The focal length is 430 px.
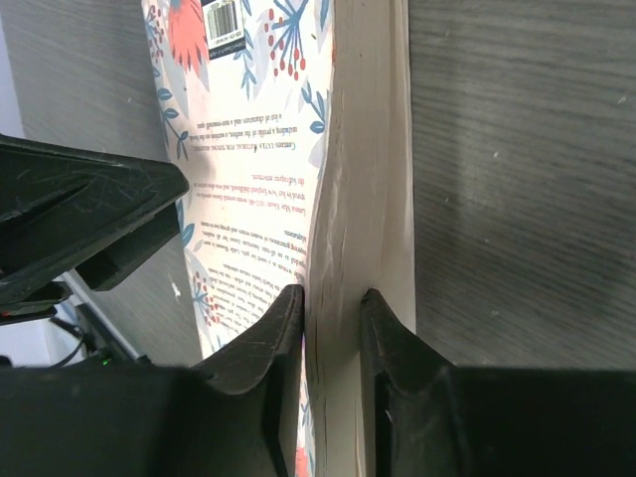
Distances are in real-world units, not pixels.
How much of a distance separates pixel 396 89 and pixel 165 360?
12.06 inches

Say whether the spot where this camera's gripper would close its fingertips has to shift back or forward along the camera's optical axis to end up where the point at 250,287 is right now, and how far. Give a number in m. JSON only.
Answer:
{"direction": "forward", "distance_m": 0.033}

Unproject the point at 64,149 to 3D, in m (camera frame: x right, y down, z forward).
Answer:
(-0.099, -0.035, 0.172)

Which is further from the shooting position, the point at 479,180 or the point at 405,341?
the point at 479,180

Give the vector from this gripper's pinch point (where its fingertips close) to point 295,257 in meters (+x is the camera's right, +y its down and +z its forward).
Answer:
(-0.013, -0.013, 0.005)

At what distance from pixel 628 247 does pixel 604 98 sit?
0.037 metres

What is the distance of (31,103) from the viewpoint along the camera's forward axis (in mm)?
443

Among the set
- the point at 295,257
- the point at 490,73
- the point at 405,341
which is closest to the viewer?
the point at 405,341

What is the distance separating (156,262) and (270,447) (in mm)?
259

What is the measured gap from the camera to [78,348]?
0.467 meters

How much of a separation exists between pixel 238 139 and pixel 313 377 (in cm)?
9.2

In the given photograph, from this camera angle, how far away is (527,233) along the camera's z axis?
12.1 centimetres

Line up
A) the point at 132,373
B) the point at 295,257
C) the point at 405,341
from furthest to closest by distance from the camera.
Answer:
1. the point at 295,257
2. the point at 405,341
3. the point at 132,373

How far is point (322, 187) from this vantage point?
4.84 inches

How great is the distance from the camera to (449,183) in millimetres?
135

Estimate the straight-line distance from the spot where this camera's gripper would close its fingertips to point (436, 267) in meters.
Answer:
0.037

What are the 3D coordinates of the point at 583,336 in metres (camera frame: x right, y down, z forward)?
(0.075, 0.028, 0.116)

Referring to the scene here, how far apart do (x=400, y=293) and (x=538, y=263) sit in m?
0.044

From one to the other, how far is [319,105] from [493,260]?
0.071 metres

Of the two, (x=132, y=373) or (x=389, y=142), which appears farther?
(x=389, y=142)

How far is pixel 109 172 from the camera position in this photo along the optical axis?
6.88 inches

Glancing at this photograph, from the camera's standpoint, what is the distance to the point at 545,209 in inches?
4.55

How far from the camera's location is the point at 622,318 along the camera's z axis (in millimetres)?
108

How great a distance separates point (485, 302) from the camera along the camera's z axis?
0.136m

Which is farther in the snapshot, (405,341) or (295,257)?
(295,257)

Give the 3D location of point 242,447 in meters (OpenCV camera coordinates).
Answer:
(-0.011, 0.030, 0.061)

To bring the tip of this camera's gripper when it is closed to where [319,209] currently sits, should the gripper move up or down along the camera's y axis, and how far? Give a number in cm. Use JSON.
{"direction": "up", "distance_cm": 2.8}
